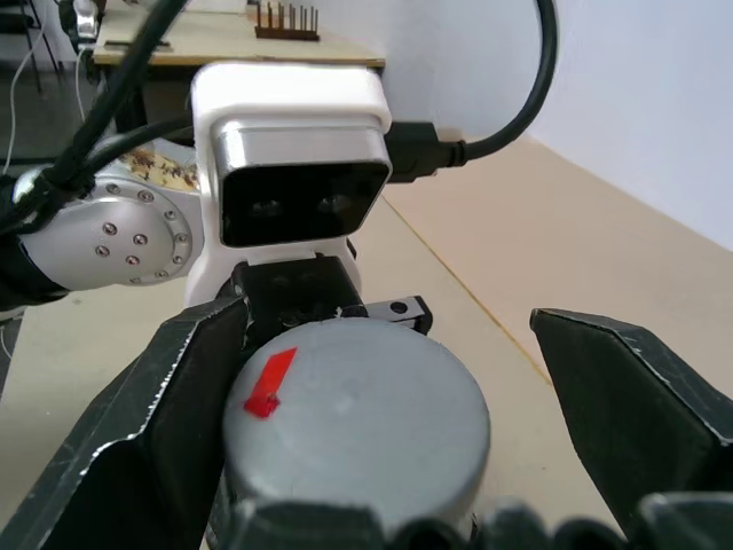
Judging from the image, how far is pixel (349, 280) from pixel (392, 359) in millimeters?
I get 63 mm.
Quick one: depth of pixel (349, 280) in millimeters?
Depth: 149 mm.
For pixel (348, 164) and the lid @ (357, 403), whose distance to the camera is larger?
Pixel (348, 164) lies farther out.
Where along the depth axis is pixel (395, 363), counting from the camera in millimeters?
It's 88 mm away.
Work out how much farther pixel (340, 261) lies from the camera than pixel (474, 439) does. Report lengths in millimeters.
Pixel (340, 261) sits 76 mm further back.
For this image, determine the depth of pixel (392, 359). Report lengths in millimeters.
Approximately 89 mm.
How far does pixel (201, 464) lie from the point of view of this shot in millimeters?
It's roughly 67 mm from the lens.
